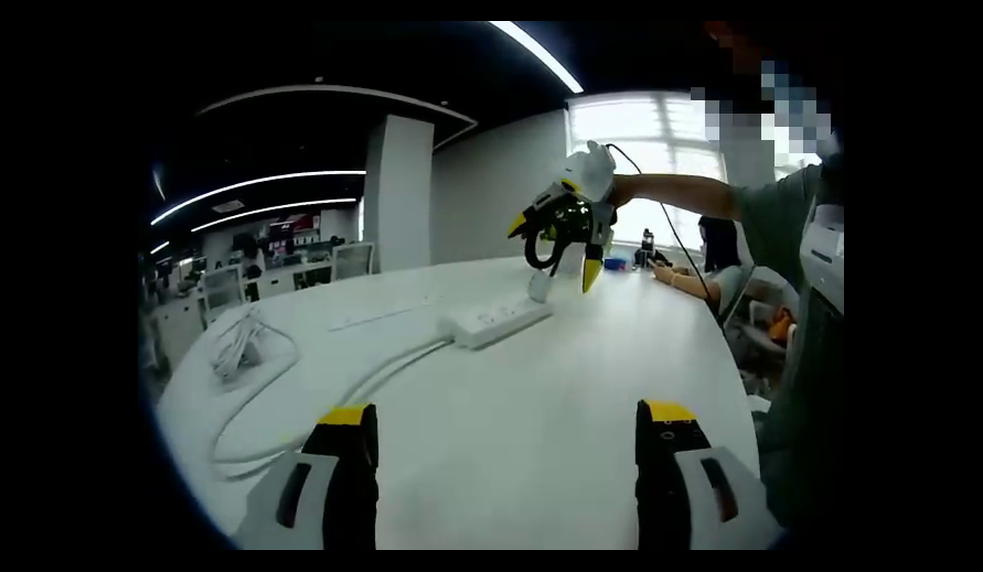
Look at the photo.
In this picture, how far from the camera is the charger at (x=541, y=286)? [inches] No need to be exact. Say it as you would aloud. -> Sixteen inches.
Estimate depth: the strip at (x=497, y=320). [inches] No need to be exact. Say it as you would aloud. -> Thirteen inches.
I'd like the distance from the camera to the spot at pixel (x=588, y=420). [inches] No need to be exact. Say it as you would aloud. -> Six inches.
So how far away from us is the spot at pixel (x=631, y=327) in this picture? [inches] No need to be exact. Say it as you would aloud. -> Fourteen inches.
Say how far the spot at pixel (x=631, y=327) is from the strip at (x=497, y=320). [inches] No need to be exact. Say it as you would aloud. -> Nine inches.
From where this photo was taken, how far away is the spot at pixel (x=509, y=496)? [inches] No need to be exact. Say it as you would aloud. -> Four inches.
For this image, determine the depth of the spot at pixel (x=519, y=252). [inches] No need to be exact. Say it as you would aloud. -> One hundred ten inches.
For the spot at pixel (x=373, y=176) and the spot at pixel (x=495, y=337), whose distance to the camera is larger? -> The spot at pixel (x=373, y=176).
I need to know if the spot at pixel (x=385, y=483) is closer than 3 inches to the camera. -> No.
